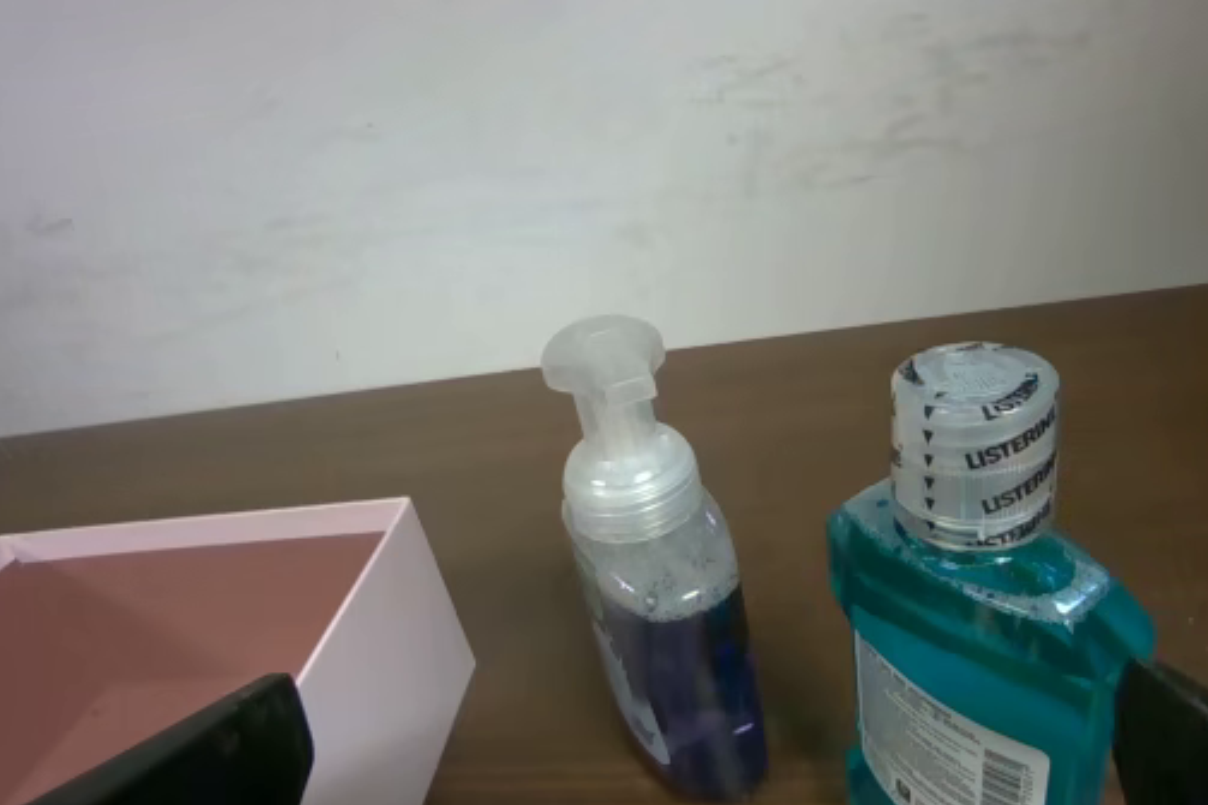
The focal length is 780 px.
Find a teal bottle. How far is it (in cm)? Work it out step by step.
Position in the image: (1000, 625)
Edges: (849, 617), (1129, 594)
Size in the image = sqrt((1129 - 849)^2 + (617 - 594)^2) = 281 px
Actual size: about 6.1 cm
Depth = focal length * actual size / size in the image = 780 * 6.1 / 281 = 16.9 cm
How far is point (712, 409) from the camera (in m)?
0.533
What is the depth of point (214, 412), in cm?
67.0
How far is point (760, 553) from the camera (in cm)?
39.1
